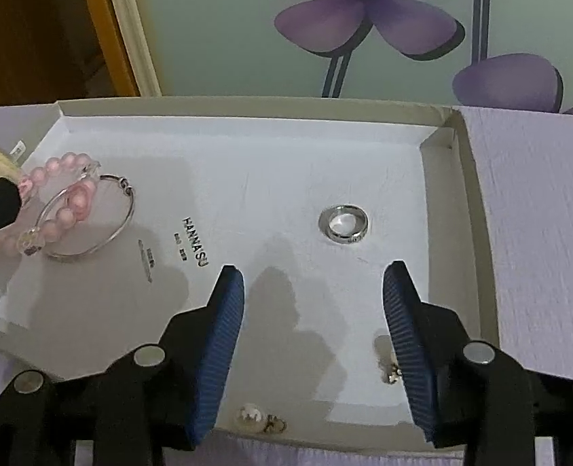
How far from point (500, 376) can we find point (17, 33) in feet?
6.094

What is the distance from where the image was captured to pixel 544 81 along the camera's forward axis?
1.797ft

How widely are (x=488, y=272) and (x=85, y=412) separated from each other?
15.0cm

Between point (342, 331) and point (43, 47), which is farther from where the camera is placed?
point (43, 47)

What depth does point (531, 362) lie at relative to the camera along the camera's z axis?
6.05 inches

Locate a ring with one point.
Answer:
(344, 221)

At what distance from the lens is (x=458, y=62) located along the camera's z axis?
22.11 inches

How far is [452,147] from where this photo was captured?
227mm

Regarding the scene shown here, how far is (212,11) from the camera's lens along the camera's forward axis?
572 millimetres

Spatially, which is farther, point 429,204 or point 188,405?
point 429,204

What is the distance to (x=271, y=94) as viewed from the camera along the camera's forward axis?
2.227 feet

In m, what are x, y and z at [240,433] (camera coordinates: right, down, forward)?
(-0.018, 0.077, 0.147)

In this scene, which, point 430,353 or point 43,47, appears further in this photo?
point 43,47

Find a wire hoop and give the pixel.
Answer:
(88, 218)

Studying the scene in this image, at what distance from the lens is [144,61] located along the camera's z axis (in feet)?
2.122

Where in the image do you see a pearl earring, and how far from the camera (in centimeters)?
(251,415), 14.9 centimeters

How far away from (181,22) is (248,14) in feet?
0.376

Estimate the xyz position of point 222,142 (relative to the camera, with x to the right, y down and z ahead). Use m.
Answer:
(-0.042, -0.058, 0.265)

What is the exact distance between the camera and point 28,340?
186 millimetres

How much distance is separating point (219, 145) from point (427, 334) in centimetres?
20.5
